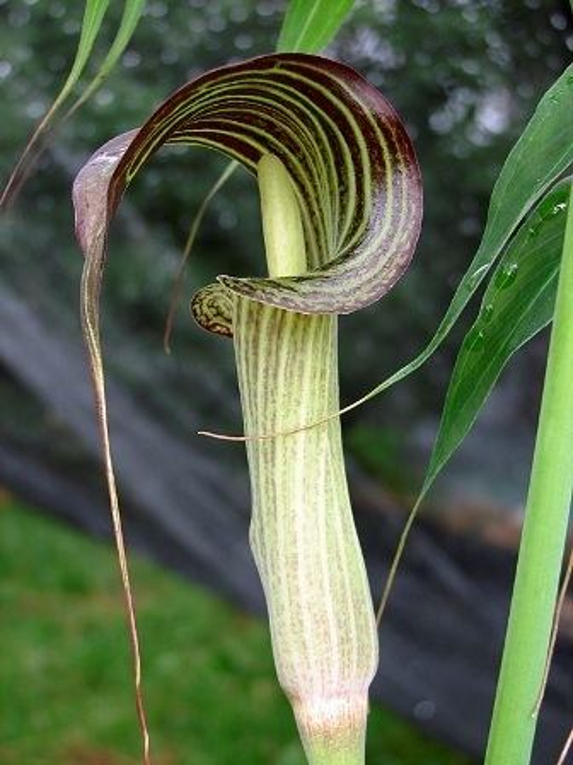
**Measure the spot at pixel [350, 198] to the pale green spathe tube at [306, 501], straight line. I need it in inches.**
2.1 in

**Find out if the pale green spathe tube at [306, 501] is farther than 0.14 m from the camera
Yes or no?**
yes

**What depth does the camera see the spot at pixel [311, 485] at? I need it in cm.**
33.1 cm

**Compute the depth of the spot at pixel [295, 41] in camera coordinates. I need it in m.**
0.360 m

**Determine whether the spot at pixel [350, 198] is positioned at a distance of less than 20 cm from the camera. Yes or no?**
no

